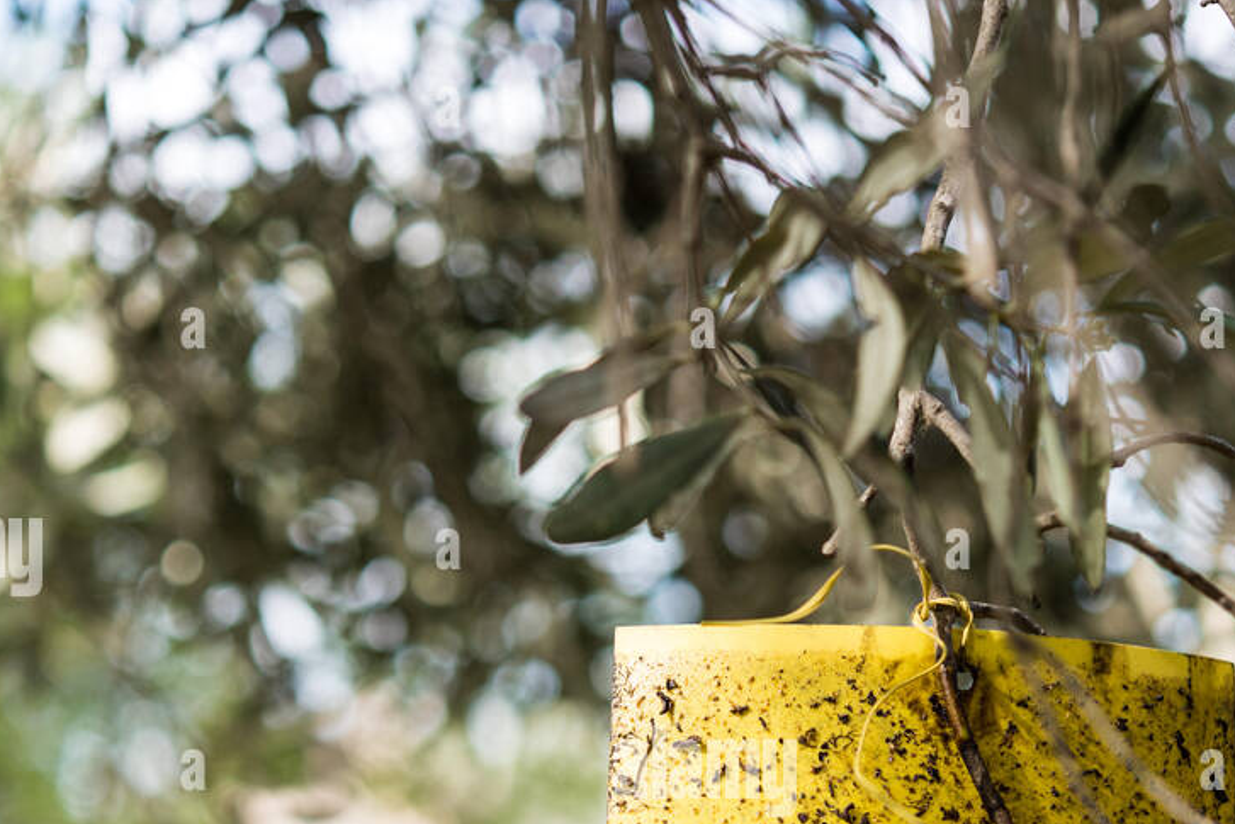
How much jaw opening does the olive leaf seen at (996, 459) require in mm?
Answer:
11 mm
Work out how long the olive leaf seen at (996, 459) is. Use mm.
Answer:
58 mm
